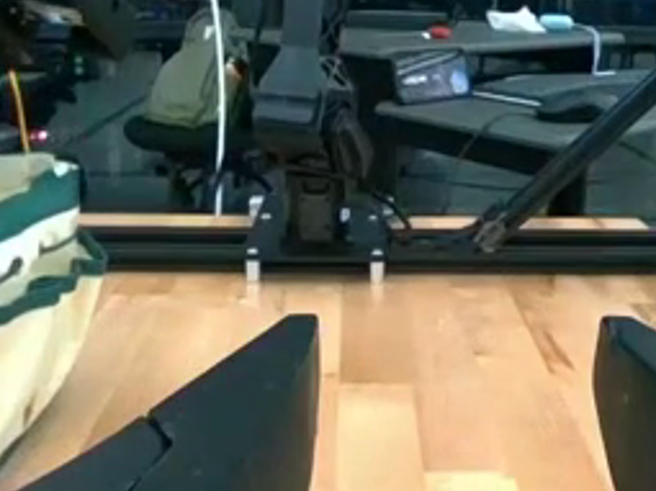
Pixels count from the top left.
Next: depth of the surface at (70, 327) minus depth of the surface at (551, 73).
That's about -939 mm.
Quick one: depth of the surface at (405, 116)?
1183 mm or so.
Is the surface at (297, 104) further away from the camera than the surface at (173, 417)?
yep
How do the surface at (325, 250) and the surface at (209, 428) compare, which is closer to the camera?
It looks like the surface at (209, 428) is nearer.
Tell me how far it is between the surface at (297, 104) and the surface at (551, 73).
Around 883 mm.
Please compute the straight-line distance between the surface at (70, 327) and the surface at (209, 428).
It comes to 431 mm.
